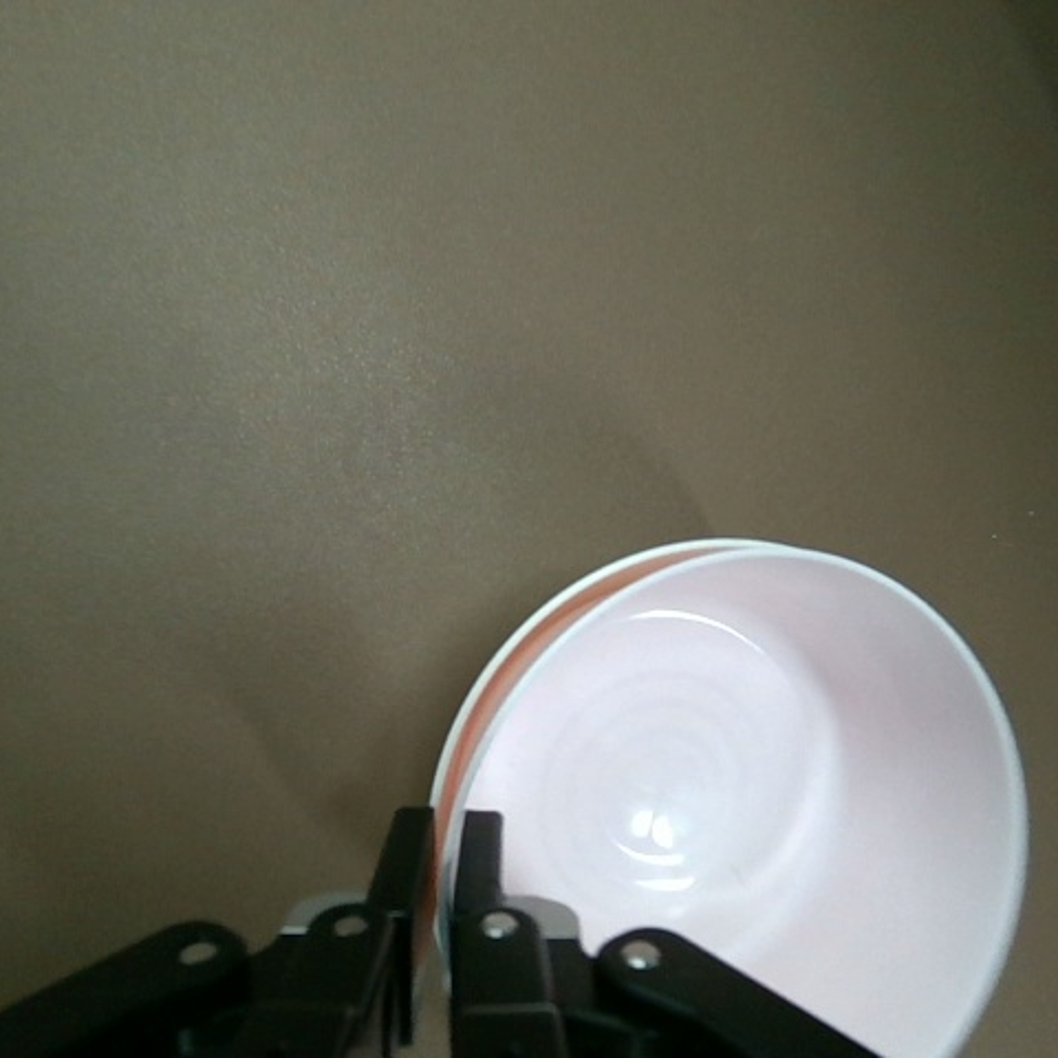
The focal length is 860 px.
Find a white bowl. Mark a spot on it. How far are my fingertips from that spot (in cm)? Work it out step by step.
Where the fingertips would meet: at (449, 861), depth ≈ 16.4 cm
White bowl: at (752, 754), depth ≈ 18.5 cm
Forward = object depth - fingertip depth = 18.5 - 16.4 = 2.1 cm
Right of the fingertips ≈ 6.5 cm
Down from the fingertips ≈ -1.5 cm
Total distance = √(forward² + right² + down²) = √(2.1² + 6.5² + (-1.5)²) = 7.0 cm
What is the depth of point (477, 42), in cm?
19.5
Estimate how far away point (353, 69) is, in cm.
18.9
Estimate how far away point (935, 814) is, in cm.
17.0
